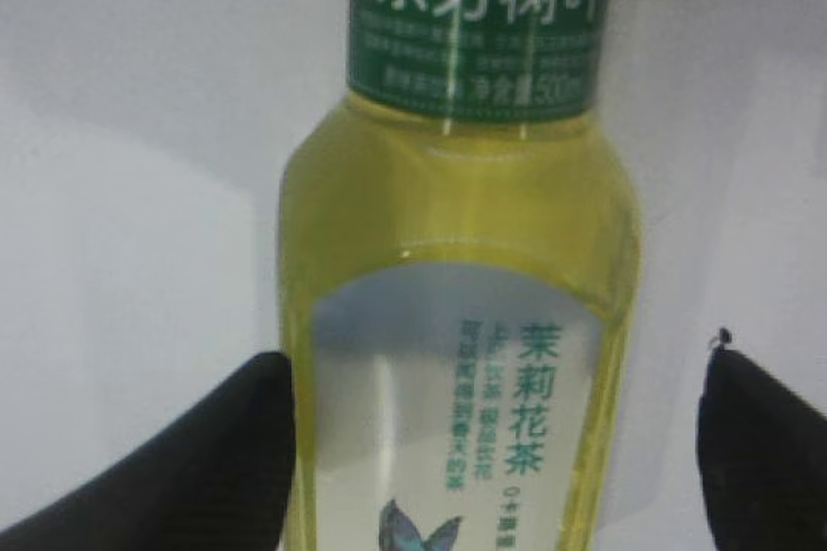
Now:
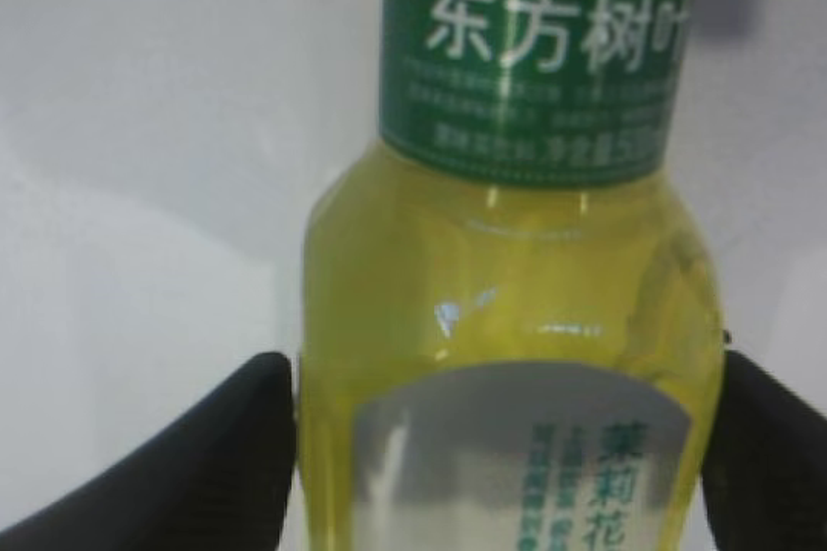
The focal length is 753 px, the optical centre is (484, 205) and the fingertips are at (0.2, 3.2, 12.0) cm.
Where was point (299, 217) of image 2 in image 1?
[277, 169]
